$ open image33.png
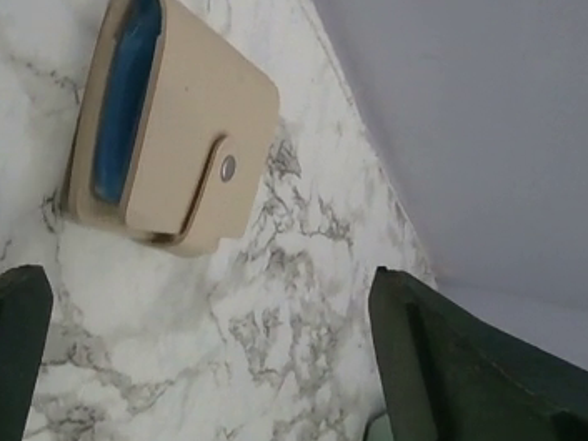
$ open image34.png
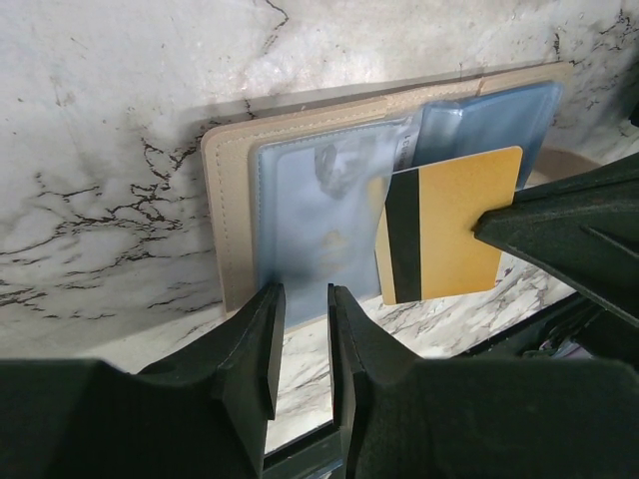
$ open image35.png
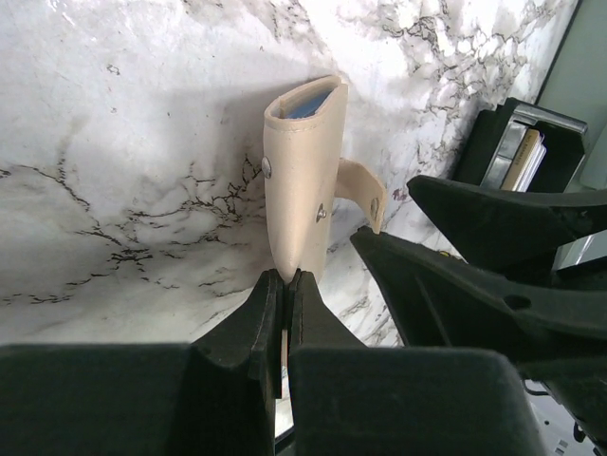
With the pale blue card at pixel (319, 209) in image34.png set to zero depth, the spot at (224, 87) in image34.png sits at -0.03 m.
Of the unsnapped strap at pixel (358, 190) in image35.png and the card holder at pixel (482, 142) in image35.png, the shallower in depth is the unsnapped strap.
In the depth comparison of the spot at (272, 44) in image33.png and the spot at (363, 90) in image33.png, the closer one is the spot at (272, 44) in image33.png.
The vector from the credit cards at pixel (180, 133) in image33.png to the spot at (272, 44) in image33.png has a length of 0.12 m.
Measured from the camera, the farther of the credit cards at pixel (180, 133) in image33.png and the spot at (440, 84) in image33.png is the spot at (440, 84) in image33.png.
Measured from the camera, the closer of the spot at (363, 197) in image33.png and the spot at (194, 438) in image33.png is the spot at (194, 438) in image33.png.
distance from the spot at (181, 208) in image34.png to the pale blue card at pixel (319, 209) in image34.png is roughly 0.05 m
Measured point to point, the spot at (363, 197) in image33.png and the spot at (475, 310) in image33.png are 0.56 m apart.
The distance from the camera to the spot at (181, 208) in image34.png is 0.11 m.
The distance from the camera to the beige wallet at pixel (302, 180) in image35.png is 0.12 m.
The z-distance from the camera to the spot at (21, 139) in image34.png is 0.08 m.
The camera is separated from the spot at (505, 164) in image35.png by 0.31 m.
